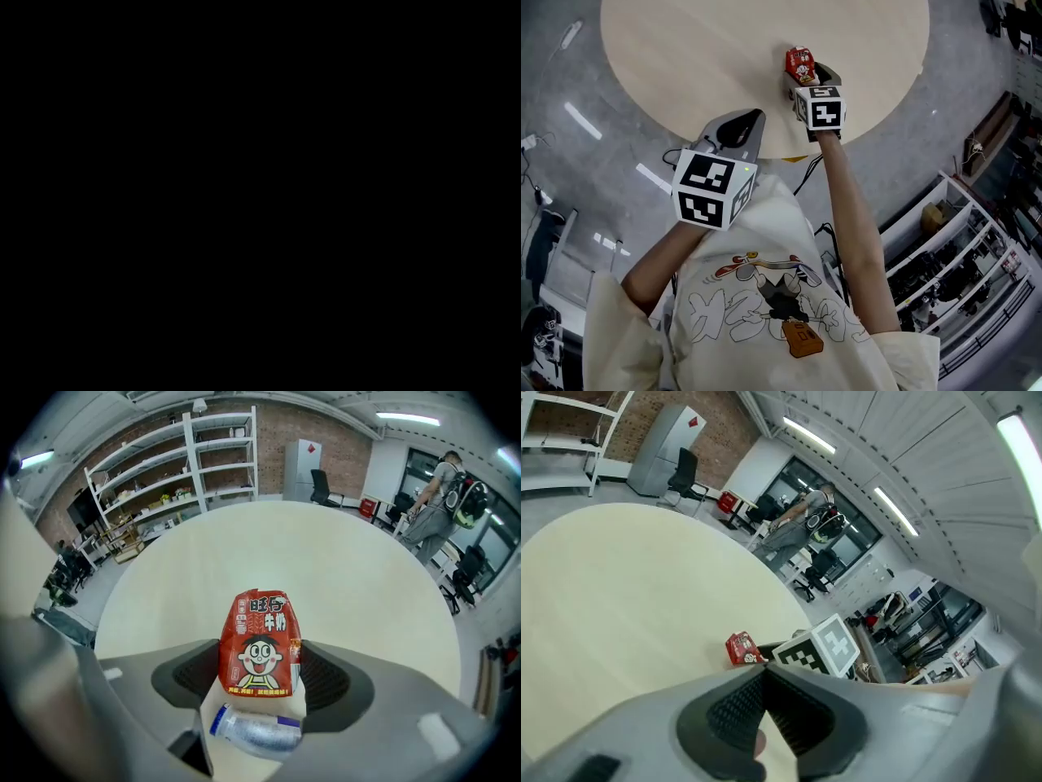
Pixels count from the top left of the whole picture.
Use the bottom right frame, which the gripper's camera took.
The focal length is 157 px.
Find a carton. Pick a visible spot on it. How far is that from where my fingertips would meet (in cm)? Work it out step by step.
Where the fingertips would meet: at (771, 662), depth ≈ 11.0 cm
Carton: at (744, 649), depth ≈ 31.5 cm
Forward = object depth − fingertip depth = 31.5 − 11.0 = 20.5 cm
Right of the fingertips ≈ -4.3 cm
Down from the fingertips ≈ 7.1 cm
Total distance = √(forward² + right² + down²) = √(20.5² + (-4.3)² + 7.1²) = 22.1 cm
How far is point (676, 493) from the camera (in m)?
2.883
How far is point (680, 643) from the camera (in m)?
0.283
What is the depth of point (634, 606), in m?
0.266
